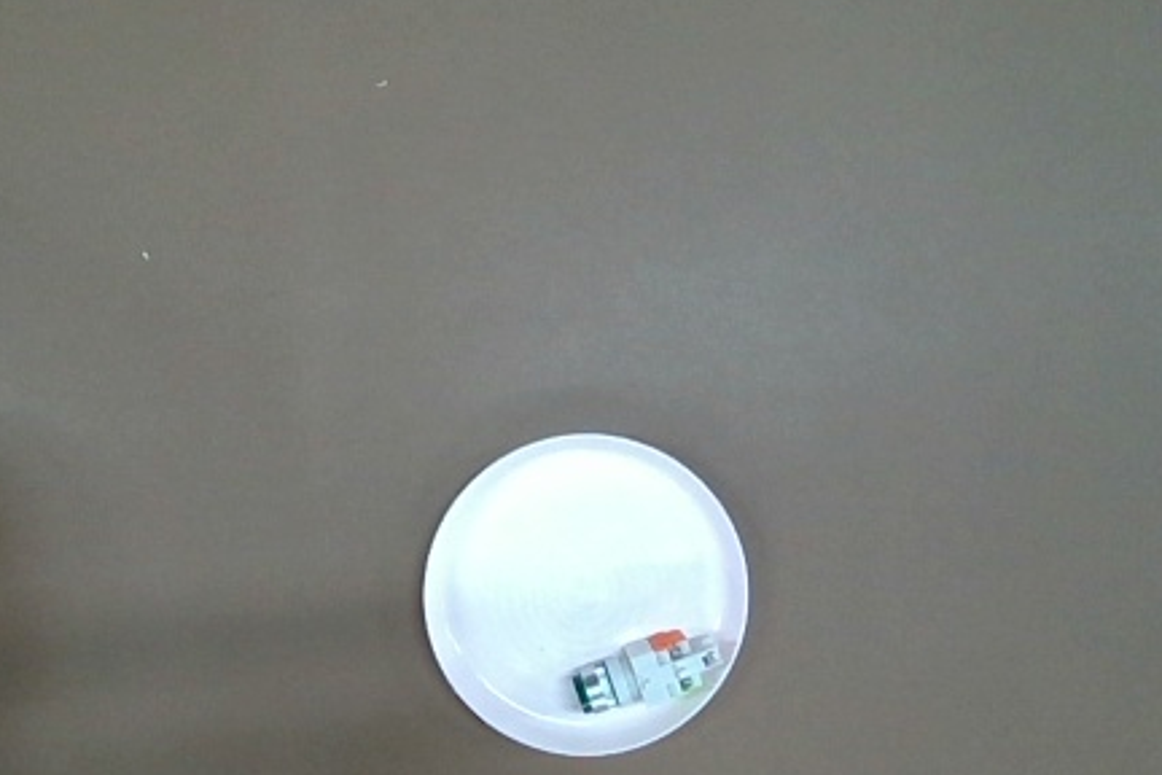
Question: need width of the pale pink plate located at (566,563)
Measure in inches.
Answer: 7.3 in

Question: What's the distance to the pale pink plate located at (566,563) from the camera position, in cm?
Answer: 60.3 cm

